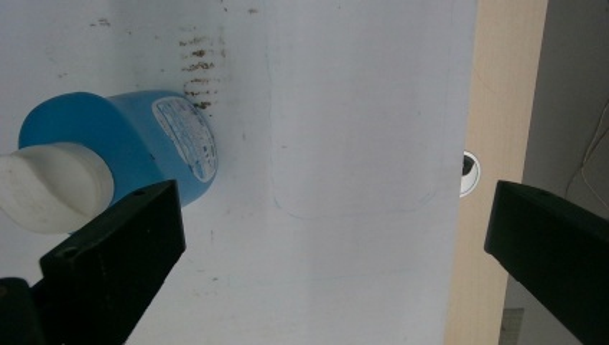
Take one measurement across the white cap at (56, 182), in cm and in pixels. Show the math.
Physical size ~ 3.0 cm
Edges: (56, 144), (56, 232)
Size in the image = 232 - 144 = 88 px
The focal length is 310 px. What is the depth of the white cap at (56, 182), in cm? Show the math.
Distance = focal length * physical size / size in the image = 310 * 3.0 / 88 = 10.6 cm
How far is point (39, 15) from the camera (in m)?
0.257
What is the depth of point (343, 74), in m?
0.297
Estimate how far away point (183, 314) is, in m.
0.331
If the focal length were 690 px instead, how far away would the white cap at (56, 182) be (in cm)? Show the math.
Distance = focal length * physical size / size in the image = 690 * 3.0 / 88 = 23.5 cm
